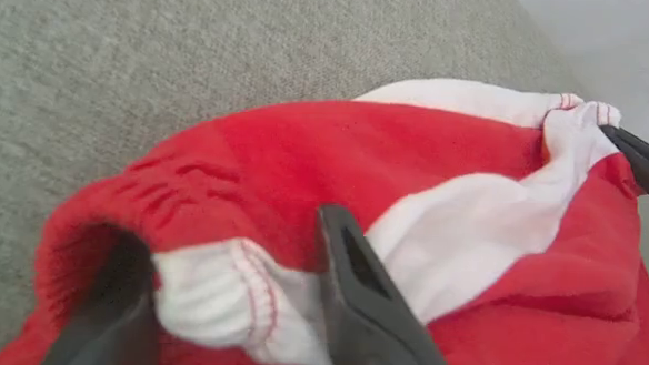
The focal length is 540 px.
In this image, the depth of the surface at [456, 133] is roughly 179 millimeters.
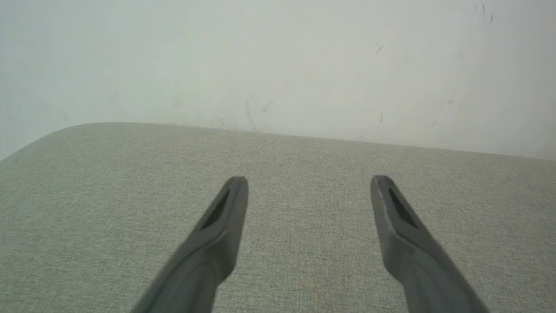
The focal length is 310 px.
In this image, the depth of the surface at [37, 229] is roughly 311 millimeters.
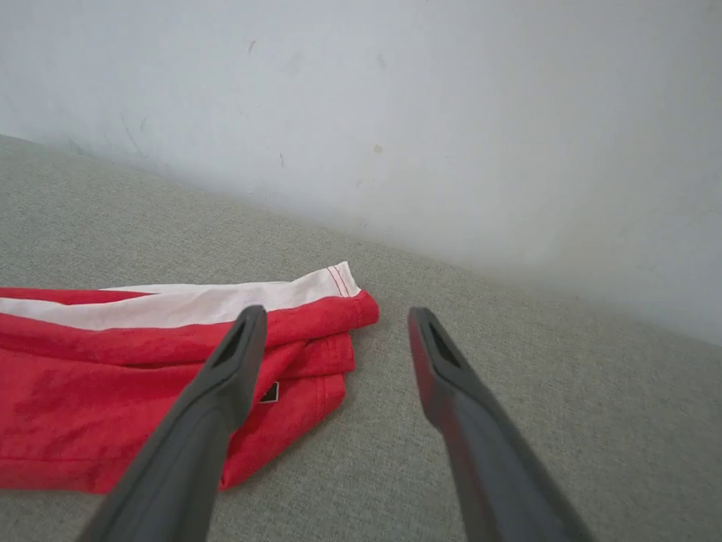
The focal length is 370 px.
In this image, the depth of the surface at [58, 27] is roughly 480 millimeters.
